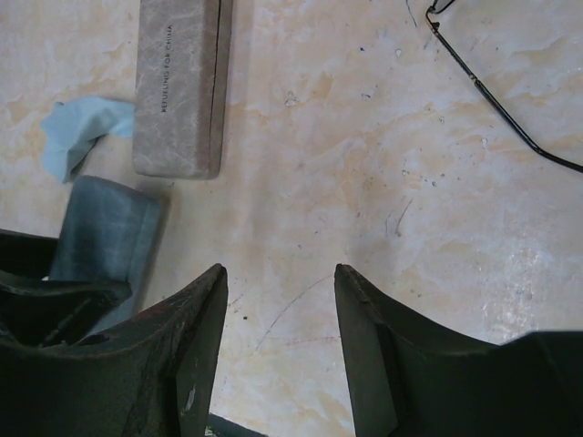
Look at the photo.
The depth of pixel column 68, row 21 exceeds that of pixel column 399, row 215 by one hundred fifteen millimetres.
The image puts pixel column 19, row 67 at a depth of three hundred eighty-nine millimetres.
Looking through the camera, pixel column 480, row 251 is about two hundred twenty-eight millimetres away.
